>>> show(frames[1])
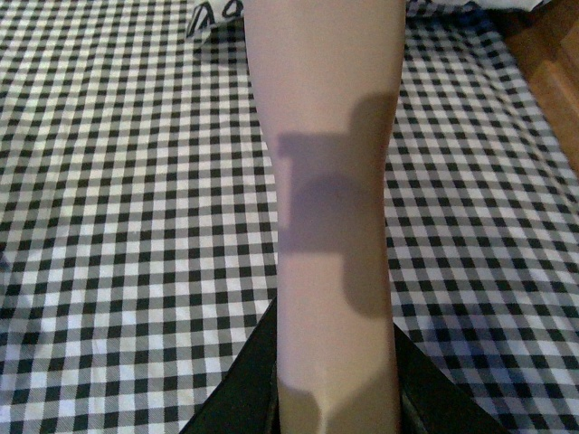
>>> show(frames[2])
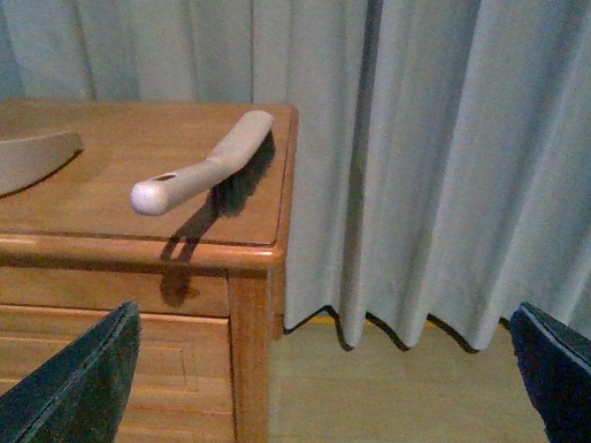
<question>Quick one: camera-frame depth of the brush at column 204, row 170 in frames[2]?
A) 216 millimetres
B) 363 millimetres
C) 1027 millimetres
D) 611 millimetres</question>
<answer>B) 363 millimetres</answer>
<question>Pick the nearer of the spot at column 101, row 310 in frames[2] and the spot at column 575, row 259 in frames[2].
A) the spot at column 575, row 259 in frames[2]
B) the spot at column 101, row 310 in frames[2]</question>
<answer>B) the spot at column 101, row 310 in frames[2]</answer>
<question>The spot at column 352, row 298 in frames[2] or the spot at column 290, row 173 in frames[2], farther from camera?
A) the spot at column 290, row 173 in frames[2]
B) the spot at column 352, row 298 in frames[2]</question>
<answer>B) the spot at column 352, row 298 in frames[2]</answer>
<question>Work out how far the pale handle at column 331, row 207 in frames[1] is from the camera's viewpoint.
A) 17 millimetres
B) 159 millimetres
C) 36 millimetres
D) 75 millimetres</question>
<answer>D) 75 millimetres</answer>
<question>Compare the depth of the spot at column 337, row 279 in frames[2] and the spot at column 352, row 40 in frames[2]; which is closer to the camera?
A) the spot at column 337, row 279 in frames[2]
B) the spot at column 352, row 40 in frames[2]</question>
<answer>B) the spot at column 352, row 40 in frames[2]</answer>
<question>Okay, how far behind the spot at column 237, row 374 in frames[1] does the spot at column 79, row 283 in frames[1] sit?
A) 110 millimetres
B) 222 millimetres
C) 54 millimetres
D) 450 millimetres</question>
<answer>B) 222 millimetres</answer>
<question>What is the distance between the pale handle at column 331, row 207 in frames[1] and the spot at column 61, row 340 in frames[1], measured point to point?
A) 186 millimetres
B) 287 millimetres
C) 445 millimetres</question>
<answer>B) 287 millimetres</answer>
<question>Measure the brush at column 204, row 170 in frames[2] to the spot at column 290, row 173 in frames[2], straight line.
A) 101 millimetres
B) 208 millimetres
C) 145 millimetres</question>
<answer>B) 208 millimetres</answer>
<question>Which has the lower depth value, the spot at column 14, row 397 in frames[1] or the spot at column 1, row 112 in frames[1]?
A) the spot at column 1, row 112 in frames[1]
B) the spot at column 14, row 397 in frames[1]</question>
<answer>B) the spot at column 14, row 397 in frames[1]</answer>
